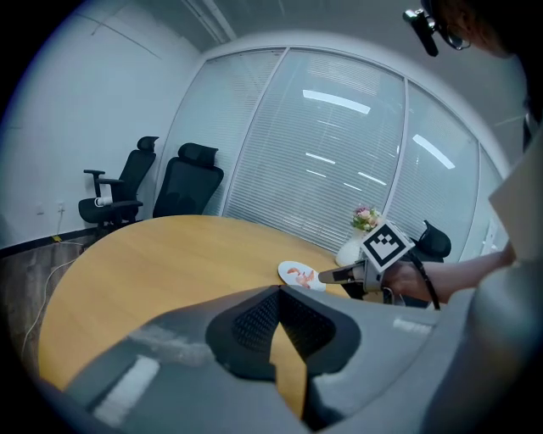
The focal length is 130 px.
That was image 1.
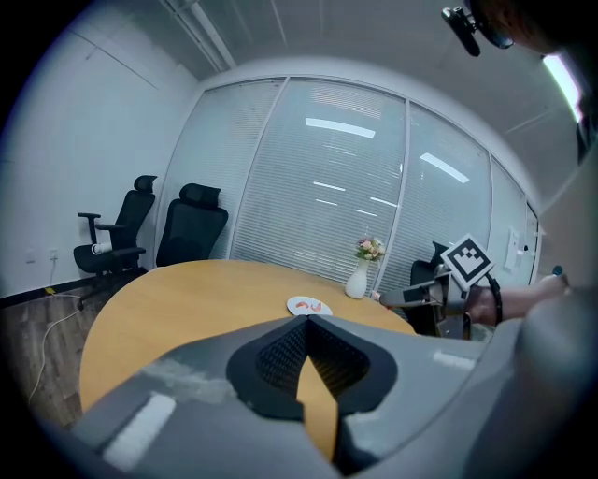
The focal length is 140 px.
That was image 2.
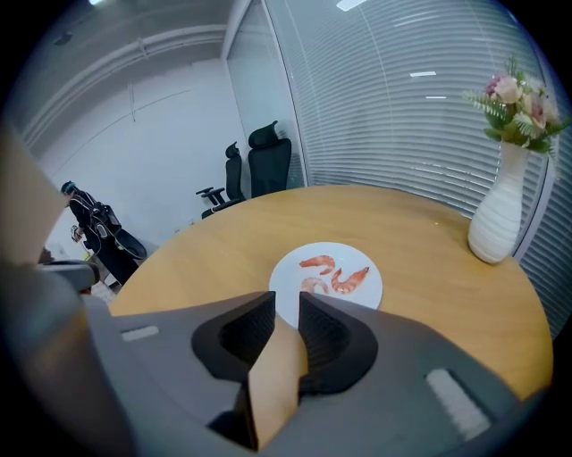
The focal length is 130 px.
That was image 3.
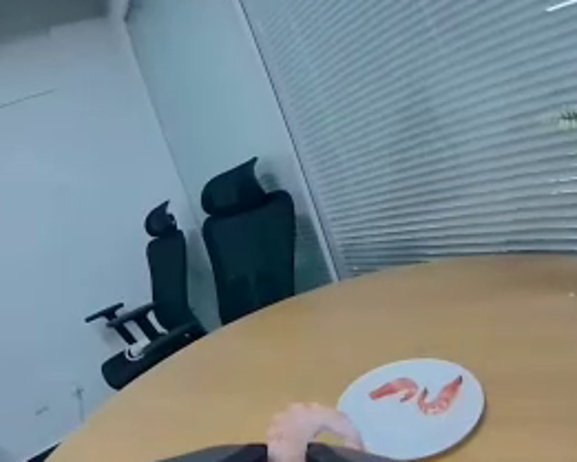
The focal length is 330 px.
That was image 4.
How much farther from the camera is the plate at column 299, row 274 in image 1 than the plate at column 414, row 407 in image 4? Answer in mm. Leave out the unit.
83

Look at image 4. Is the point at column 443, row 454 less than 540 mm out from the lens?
yes

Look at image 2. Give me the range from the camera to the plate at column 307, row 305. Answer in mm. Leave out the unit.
453

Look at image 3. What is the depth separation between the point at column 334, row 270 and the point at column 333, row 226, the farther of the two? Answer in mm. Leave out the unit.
108

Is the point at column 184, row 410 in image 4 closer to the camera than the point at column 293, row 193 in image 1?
yes

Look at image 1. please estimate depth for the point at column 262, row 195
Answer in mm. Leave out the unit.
847

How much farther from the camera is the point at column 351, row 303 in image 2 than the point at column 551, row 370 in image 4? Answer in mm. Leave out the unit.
298

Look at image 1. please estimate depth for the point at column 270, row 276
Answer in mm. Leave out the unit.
322

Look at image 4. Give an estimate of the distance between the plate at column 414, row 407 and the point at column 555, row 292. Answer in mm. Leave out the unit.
295

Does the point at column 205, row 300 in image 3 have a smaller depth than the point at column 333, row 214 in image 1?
yes

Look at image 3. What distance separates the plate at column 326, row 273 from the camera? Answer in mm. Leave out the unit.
180

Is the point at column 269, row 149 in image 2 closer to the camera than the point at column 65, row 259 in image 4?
yes

